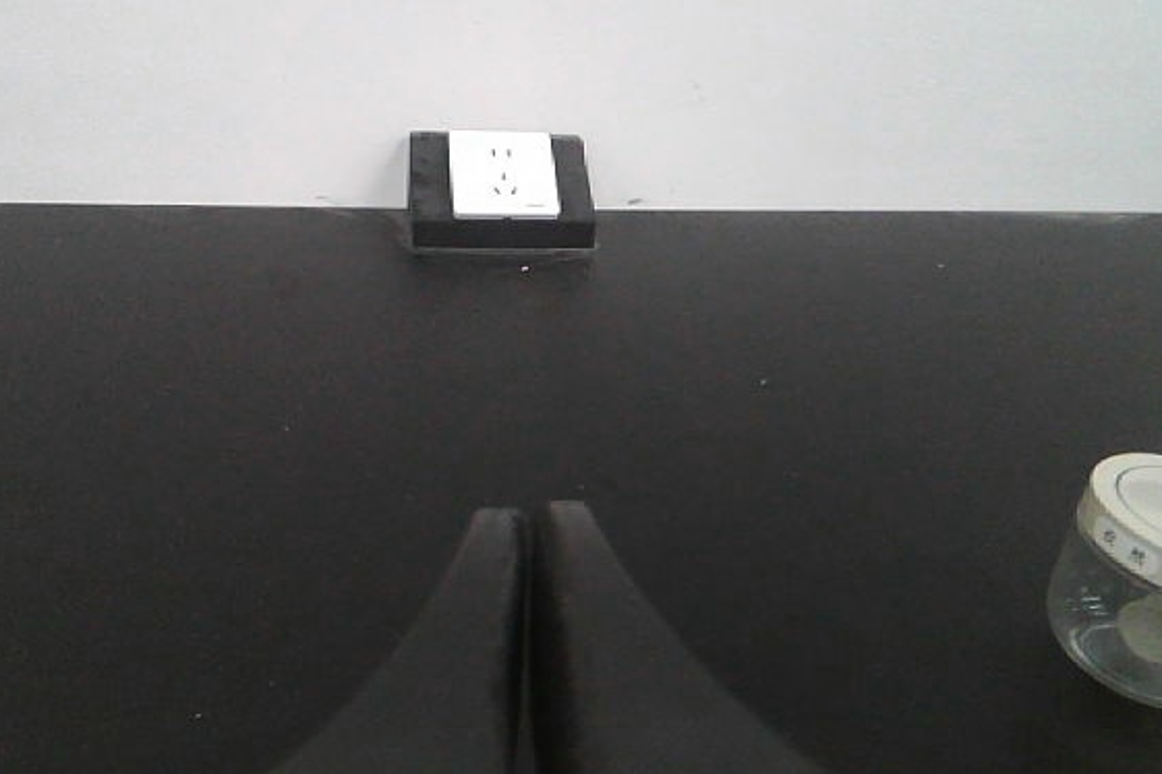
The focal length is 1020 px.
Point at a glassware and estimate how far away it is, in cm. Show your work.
Location: (1142, 578)
Edges: (1129, 454), (1129, 698)
Size in the image = 698 - 454 = 244 px
Real size ≈ 9.9 cm
Distance = focal length · real size / size in the image = 1020 · 9.9 / 244 = 41.4 cm
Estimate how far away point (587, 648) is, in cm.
8.4
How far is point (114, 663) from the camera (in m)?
0.410
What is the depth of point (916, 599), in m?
0.477
